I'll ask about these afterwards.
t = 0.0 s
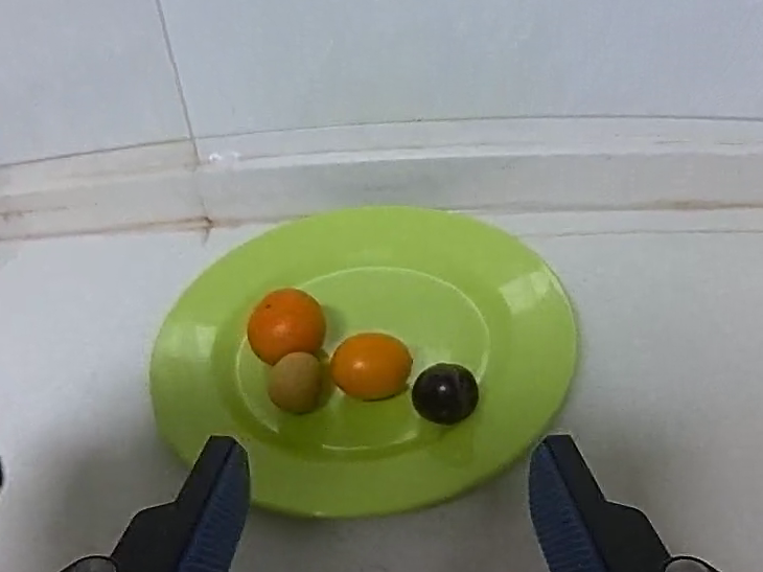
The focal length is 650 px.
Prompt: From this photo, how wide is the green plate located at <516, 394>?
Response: 0.218 metres

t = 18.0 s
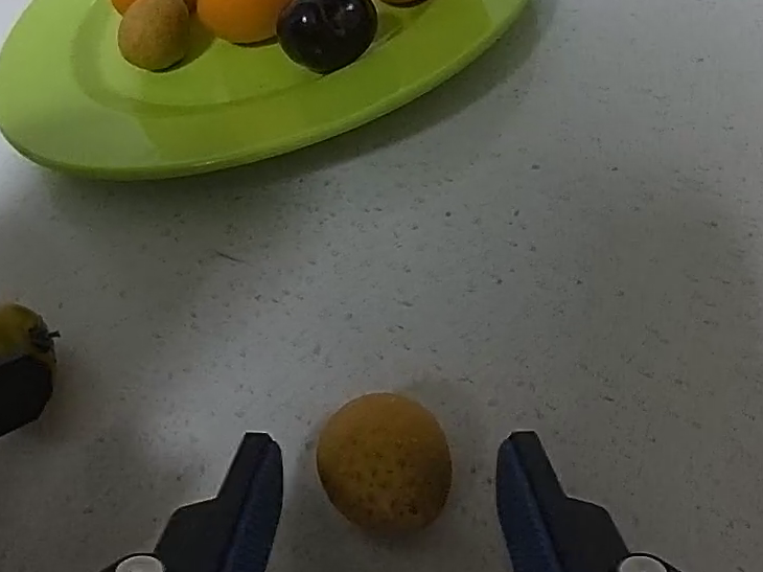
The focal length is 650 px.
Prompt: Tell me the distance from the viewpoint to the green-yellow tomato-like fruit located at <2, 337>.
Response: 0.140 metres

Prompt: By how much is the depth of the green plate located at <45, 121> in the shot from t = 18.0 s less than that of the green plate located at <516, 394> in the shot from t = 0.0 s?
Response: 0.095 metres

